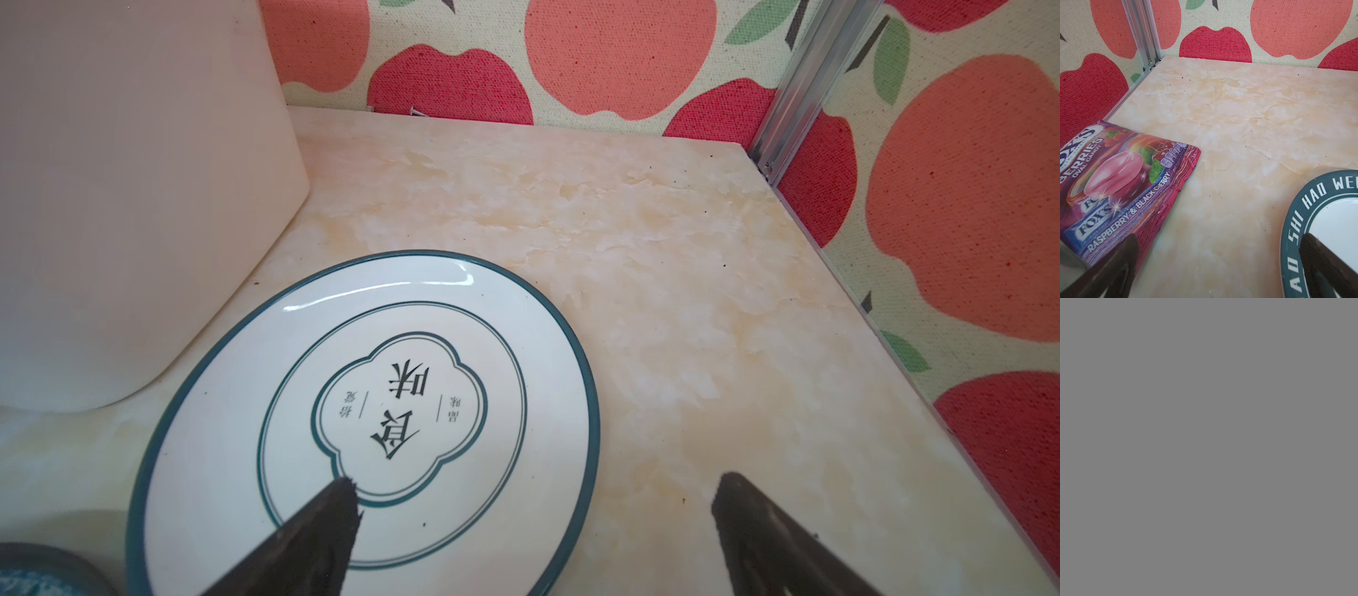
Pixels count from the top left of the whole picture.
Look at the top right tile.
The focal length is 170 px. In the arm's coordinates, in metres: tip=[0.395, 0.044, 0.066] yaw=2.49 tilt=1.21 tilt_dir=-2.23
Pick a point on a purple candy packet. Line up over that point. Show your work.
Purple candy packet: at (1100, 175)
Where the gripper would land: (1220, 261)
Gap right in the image ≈ -0.106 m
Gap up in the image ≈ 0.056 m
Image right, in the arm's axes = (cos(yaw), sin(yaw)) = (cos(2.49), sin(2.49)) = (-0.795, 0.606)
Image up, in the arm's axes = (-sin(yaw), cos(yaw)) = (-0.606, -0.795)
Move = gap right * image right + gap up * image up = -0.106 * (-0.795, 0.606) + 0.056 * (-0.606, -0.795) = (0.050, -0.109) m
Target = tip + move = (0.395, 0.044) + (0.050, -0.109) = (0.445, -0.065) m
Distance to move = sqrt(0.050^2 + (-0.109)^2) = 0.120 m
Lined up to begin with (within 0.02 m)? 0.120 >= 0.02, so no
